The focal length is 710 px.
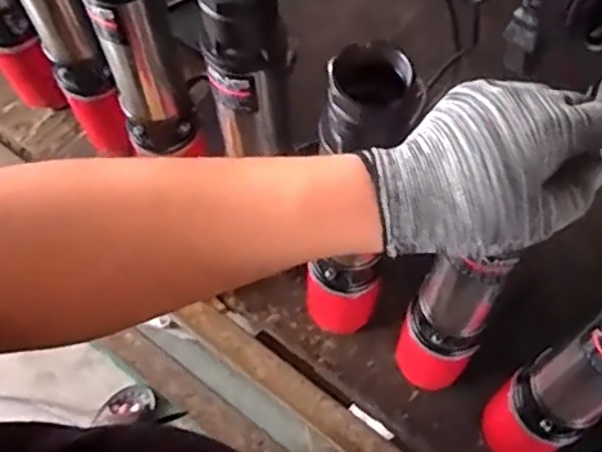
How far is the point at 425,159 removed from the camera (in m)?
0.395

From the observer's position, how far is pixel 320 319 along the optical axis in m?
0.833

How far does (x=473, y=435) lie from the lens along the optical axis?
77.8cm

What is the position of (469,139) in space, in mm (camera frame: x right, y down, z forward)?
(93, -48, 382)

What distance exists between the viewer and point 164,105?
71.8cm

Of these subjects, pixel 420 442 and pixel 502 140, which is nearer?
pixel 502 140

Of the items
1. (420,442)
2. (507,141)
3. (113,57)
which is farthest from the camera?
(420,442)

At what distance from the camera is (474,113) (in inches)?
15.20

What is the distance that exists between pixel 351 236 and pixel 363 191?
0.089ft

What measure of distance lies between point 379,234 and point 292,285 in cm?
46.5

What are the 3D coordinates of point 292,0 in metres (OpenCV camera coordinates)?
(-0.011, -0.345, 1.070)

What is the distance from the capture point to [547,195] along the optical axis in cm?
37.2

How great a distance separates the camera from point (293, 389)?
79.5 cm

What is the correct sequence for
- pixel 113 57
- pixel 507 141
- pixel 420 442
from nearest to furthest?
1. pixel 507 141
2. pixel 113 57
3. pixel 420 442

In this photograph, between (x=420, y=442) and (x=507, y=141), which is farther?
(x=420, y=442)

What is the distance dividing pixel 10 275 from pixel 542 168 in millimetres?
281

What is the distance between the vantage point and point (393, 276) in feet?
2.737

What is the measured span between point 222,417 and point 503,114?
54.1 centimetres

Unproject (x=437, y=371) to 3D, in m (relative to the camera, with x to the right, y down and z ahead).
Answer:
(0.153, 0.158, 0.793)

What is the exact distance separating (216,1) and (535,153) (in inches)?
9.46

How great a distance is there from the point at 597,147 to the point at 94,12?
399 millimetres

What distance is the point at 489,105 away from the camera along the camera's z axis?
0.381m
